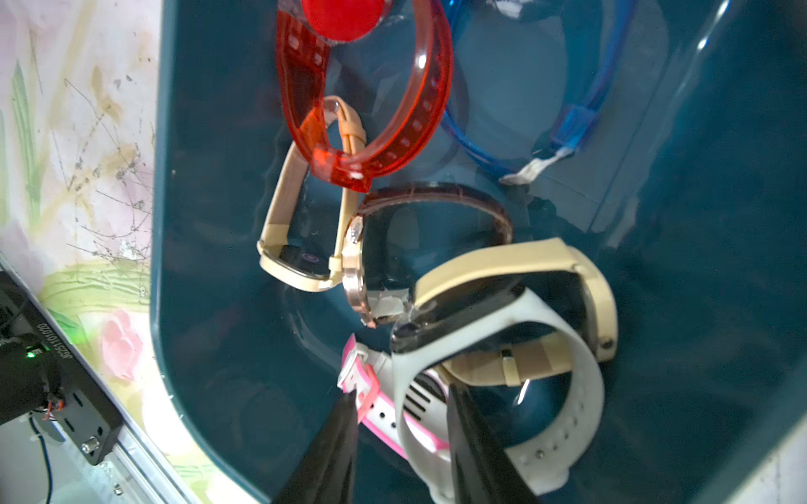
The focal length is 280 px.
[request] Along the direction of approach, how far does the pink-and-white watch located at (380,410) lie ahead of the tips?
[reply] 1.0 cm
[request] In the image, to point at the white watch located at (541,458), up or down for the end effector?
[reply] Down
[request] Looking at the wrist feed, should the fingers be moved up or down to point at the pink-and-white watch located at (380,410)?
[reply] Down
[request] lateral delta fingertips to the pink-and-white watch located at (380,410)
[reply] 0.8 cm to the left
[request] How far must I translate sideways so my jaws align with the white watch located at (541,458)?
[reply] 4.9 cm to the right
